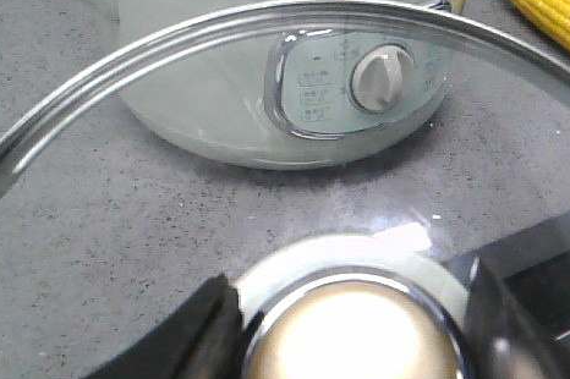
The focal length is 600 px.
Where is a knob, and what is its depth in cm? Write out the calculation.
Pixel: (382, 77)
Opposite edges: (360, 105), (403, 49)
Span in pixels = sqrt((403 - 360)^2 + (105 - 49)^2) = 71 px
Physical span ≈ 3.9 cm
Distance = focal length * physical span / span in pixels = 600 * 3.9 / 71 = 33.0 cm
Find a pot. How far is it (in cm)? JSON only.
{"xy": [319, 100], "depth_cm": 33.4}
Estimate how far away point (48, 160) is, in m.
0.40
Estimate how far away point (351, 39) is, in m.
0.31
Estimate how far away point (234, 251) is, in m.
0.35
